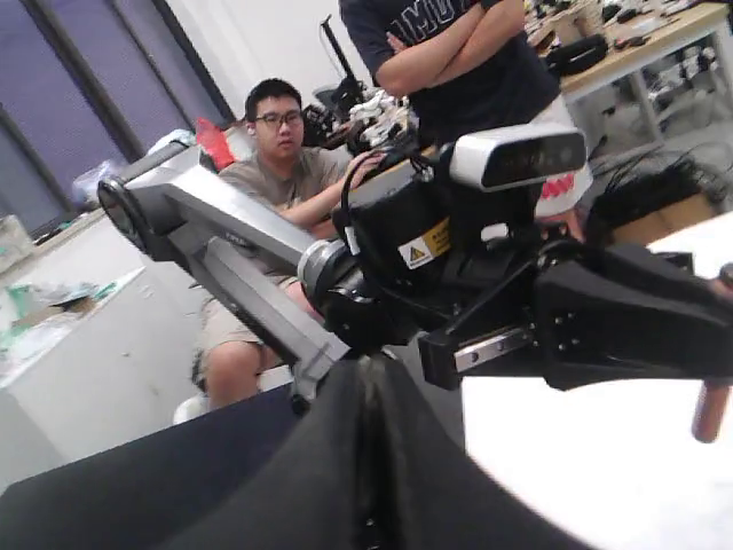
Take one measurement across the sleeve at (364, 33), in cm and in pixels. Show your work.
Actual size: about 7.7 cm
Edges: (351, 41), (381, 24)
Size in the image = sqrt((381 - 351)^2 + (41 - 24)^2) = 34 px
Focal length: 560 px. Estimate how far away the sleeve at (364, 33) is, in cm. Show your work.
Distance = focal length * actual size / size in the image = 560 * 7.7 / 34 = 126.8 cm
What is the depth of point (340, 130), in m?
2.530
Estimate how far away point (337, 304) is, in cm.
40.2
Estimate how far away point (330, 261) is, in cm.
43.3
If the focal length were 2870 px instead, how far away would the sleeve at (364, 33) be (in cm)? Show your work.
Distance = focal length * actual size / size in the image = 2870 * 7.7 / 34 = 650.0 cm
